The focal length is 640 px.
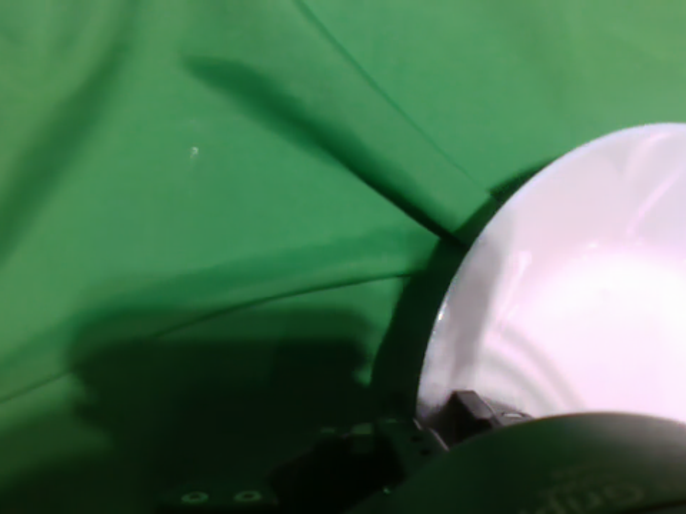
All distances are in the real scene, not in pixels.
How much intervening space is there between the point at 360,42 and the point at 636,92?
11.2 centimetres

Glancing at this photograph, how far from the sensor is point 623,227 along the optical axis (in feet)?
0.721

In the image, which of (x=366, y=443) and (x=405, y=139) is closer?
(x=366, y=443)

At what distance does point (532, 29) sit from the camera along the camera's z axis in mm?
241

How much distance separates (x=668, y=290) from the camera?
0.233m

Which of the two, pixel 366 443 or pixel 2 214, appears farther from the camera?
pixel 2 214

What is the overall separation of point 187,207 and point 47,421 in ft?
0.264

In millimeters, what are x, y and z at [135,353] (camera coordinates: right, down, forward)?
(-68, 31, 208)

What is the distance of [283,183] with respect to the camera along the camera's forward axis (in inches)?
8.60

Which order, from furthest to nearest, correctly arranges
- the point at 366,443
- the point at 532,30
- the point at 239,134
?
1. the point at 532,30
2. the point at 239,134
3. the point at 366,443

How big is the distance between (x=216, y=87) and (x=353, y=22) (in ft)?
0.175

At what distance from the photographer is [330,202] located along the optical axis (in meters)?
0.224

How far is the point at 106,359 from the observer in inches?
8.09

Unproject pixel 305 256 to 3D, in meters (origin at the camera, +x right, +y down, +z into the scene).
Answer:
(-0.013, 0.000, 0.222)

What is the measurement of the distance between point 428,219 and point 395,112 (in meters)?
0.039

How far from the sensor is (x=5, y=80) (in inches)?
7.32

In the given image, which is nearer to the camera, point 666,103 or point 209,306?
point 209,306

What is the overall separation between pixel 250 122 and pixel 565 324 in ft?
0.416

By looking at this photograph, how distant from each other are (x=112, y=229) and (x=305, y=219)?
0.063 m

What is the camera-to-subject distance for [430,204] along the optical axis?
227 mm

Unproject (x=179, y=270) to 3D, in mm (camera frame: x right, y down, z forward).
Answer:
(-54, 4, 211)

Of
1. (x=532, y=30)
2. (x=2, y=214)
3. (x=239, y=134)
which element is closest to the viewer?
(x=2, y=214)

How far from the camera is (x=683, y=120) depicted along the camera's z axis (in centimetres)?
26.1
